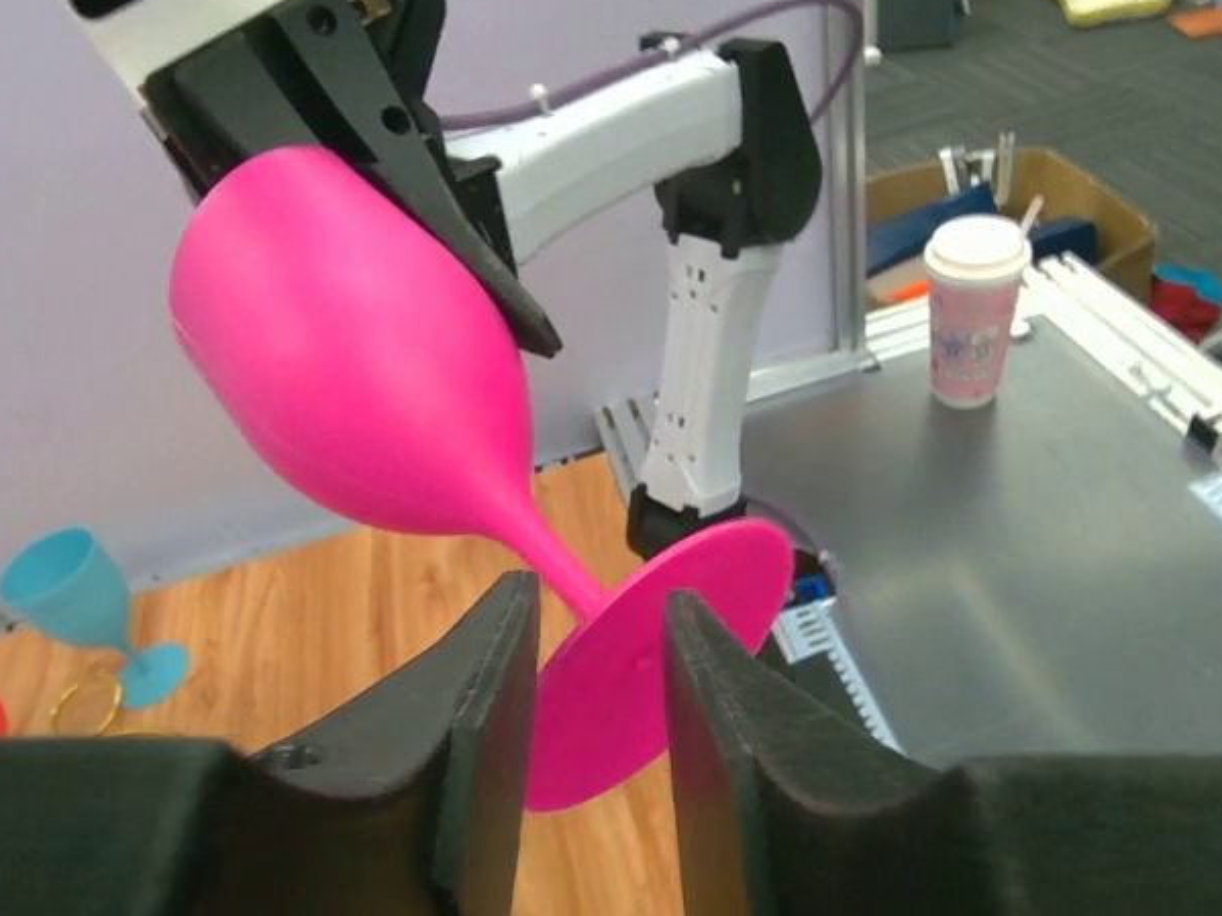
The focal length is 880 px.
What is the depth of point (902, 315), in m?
1.003
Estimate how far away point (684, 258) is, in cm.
57.6
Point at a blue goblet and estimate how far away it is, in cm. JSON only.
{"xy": [64, 582], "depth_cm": 70.7}
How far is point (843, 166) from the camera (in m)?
0.819
